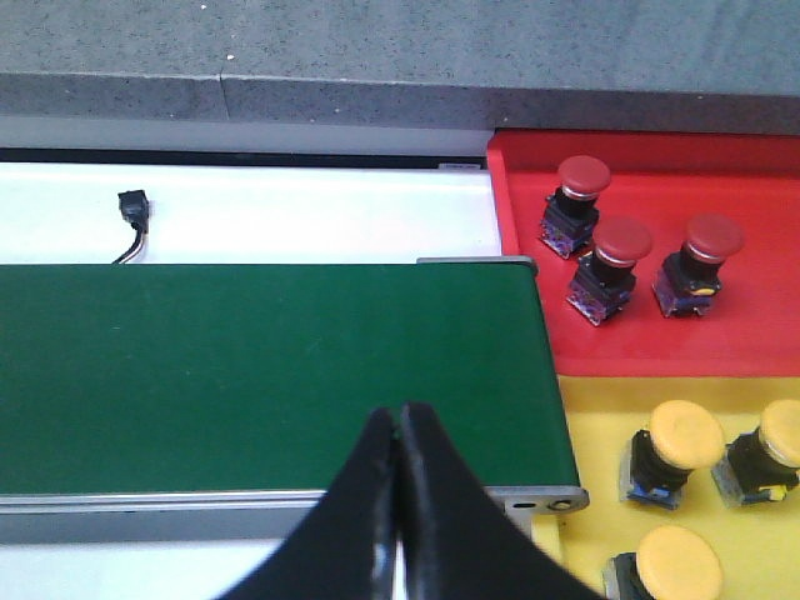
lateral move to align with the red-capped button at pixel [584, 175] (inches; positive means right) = +5
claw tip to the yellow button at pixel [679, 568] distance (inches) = 9
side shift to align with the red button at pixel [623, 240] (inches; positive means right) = +6
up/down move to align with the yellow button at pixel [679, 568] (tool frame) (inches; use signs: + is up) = -6
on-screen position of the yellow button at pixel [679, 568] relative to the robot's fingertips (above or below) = below
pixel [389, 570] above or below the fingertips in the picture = below
